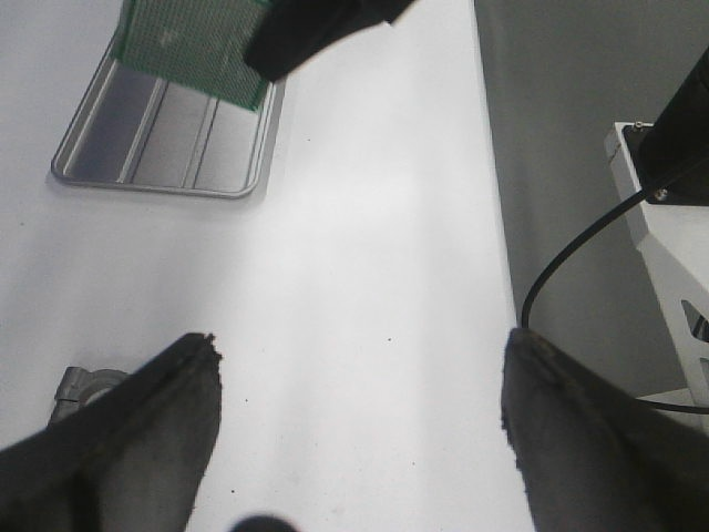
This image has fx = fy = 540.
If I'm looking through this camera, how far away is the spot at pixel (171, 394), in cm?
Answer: 9.0 cm.
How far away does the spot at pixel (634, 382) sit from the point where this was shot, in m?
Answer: 1.040 m.
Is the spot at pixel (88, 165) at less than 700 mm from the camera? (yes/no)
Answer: Yes.
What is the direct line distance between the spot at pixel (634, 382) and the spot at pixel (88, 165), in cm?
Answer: 102.0 cm.
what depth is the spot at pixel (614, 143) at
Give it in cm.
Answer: 45.5 cm.
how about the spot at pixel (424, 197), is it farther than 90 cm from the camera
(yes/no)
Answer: No.
